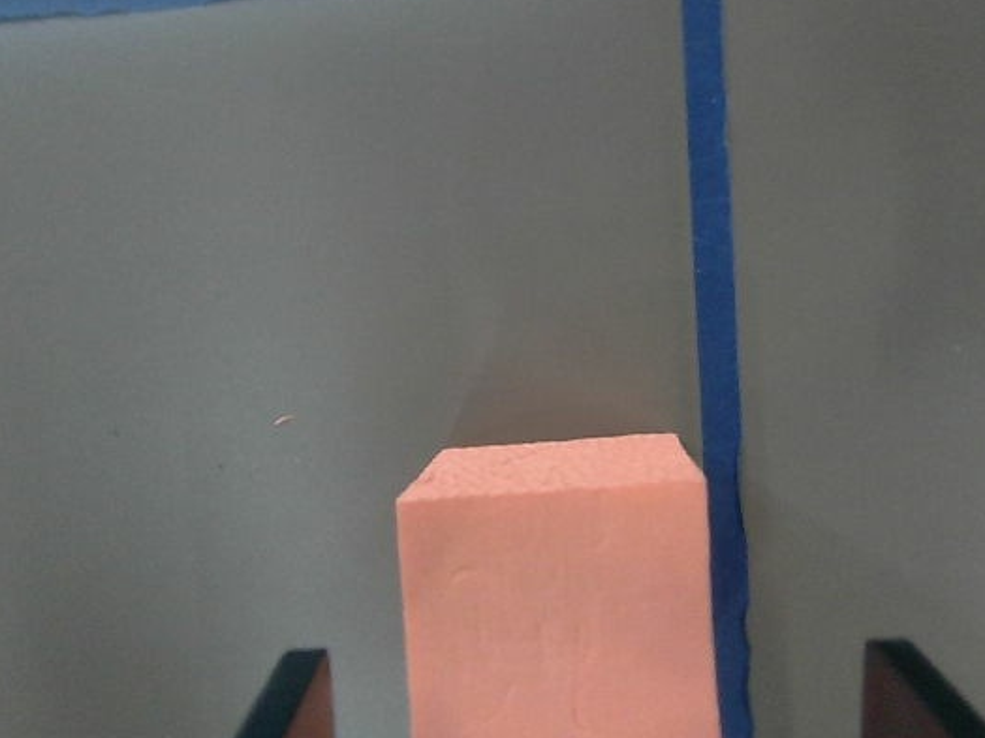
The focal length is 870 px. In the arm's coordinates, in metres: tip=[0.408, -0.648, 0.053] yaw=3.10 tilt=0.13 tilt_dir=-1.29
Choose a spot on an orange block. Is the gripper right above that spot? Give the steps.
Orange block: at (557, 554)
Going straight down, the gripper lands at: (590, 656)
Offset right in the image ≈ -0.006 m
Offset up in the image ≈ 0.019 m
Image right, in the arm's axes = (cos(yaw), sin(yaw)) = (cos(3.10), sin(3.10)) = (-0.999, 0.042)
Image up, in the arm's axes = (-sin(yaw), cos(yaw)) = (-0.042, -0.999)
Move = offset right · image right + offset up · image up = -0.006 · (-0.999, 0.042) + 0.019 · (-0.042, -0.999) = (0.005, -0.019) m
New position = tip + move = (0.408, -0.648) + (0.005, -0.019) = (0.413, -0.667) m
Length of the move = √(0.005² + (-0.019)²) = 0.01965 m
Lined up (within 0.02 m)? 0.01965 < 0.02, so yes
